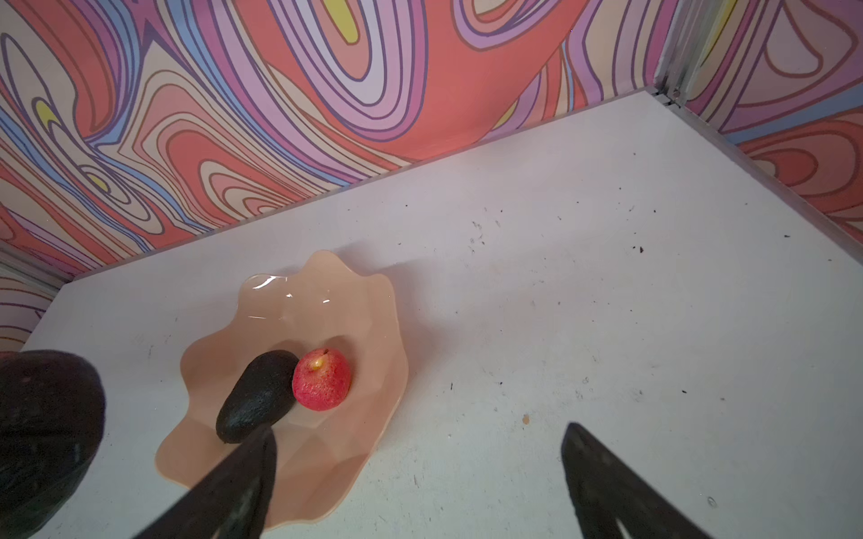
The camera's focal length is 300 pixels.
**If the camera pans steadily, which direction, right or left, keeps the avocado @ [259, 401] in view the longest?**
Left

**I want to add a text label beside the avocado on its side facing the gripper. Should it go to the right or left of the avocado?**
Right

